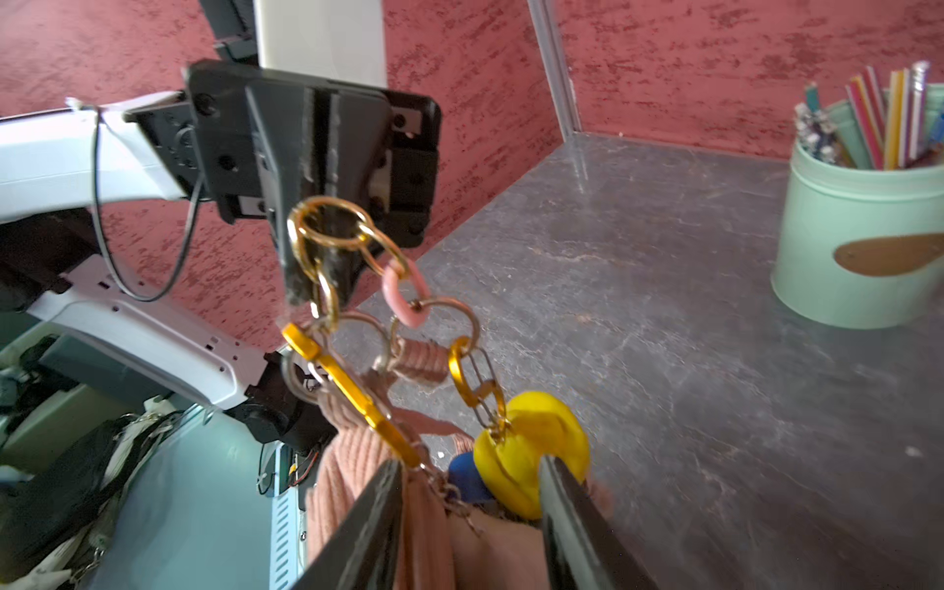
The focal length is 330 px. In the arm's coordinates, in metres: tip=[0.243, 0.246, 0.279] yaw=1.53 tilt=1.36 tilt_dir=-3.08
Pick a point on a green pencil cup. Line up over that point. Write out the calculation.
Green pencil cup: at (847, 205)
Going straight down, the gripper lands: below the image
Error right in the image ≈ 0.249 m
Error up in the image ≈ 0.187 m
Image right, in the arm's axes = (cos(yaw), sin(yaw)) = (cos(1.53), sin(1.53)) = (0.041, 0.999)
Image up, in the arm's axes = (-sin(yaw), cos(yaw)) = (-0.999, 0.041)
Move = error right · image right + error up · image up = 0.249 · (0.041, 0.999) + 0.187 · (-0.999, 0.041) = (-0.177, 0.256) m
New position = tip + move = (0.243, 0.246) + (-0.177, 0.256) = (0.066, 0.502) m
Length of the move = √((-0.177)² + 0.256²) = 0.311 m
Lined up already (within 0.02 m)? 0.311 ≥ 0.02, so no
